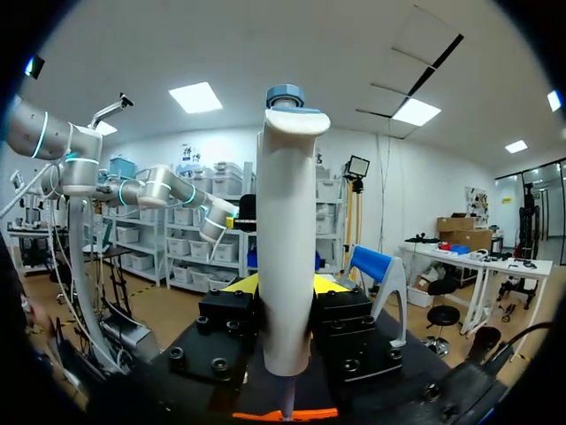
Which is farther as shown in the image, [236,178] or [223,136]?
[223,136]

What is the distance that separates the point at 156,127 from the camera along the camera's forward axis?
8.370ft

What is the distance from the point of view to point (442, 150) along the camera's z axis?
2801 millimetres

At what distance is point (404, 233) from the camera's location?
2.661m

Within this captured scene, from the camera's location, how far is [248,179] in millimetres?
2219

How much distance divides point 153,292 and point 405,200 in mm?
4136

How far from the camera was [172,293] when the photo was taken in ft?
6.615

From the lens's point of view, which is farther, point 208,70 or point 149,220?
point 149,220

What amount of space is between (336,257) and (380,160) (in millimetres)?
1735

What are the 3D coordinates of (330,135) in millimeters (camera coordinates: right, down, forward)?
(703, -1168, 2818)

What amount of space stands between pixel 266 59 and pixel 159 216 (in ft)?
8.218

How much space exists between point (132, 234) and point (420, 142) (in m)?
5.552

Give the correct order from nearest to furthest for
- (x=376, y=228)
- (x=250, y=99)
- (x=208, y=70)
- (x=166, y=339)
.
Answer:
1. (x=166, y=339)
2. (x=208, y=70)
3. (x=250, y=99)
4. (x=376, y=228)

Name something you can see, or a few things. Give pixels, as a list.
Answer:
- pipette (287, 222)

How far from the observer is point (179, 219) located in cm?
226.7

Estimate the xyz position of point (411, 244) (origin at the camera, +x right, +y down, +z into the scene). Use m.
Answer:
(1.734, 0.524, 2.137)

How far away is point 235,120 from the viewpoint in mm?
2698

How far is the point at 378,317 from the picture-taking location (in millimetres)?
540
